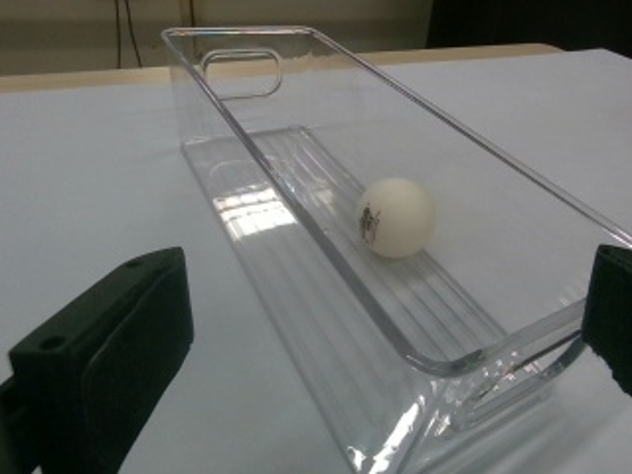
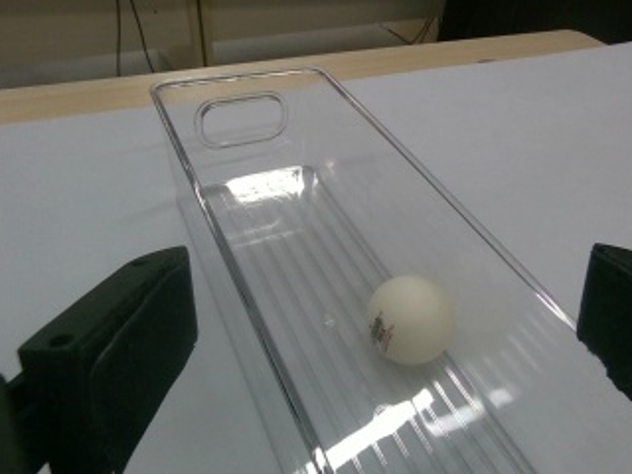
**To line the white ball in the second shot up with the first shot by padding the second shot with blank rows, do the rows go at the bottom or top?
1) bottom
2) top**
1)

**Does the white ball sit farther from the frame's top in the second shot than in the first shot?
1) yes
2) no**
1)

